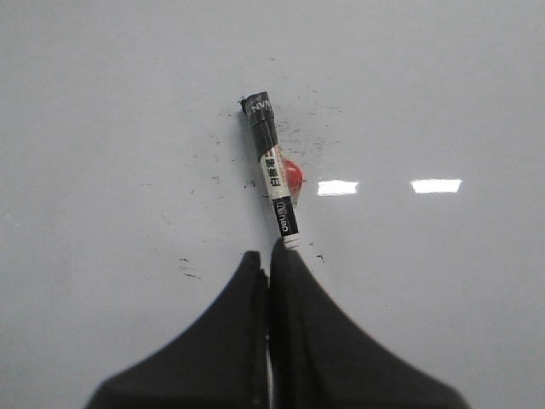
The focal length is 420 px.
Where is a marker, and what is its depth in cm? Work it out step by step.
Pixel: (256, 106)
Endpoints: (253, 94), (297, 244)
Apparent size = √((297 - 253)² + (244 - 94)²) = 156 px
Physical size ≈ 11.5 cm
Distance = focal length × physical size / apparent size = 420 × 11.5 / 156 = 31.0 cm
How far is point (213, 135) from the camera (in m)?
0.332
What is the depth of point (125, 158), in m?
0.335
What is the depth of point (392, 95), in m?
0.330
